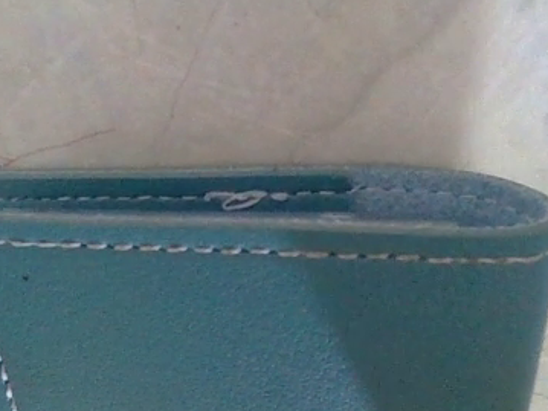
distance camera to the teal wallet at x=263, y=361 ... 7 cm.
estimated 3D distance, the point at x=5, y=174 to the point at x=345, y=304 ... 5 cm.
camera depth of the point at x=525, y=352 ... 6 cm.
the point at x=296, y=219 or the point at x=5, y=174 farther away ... The point at x=5, y=174.
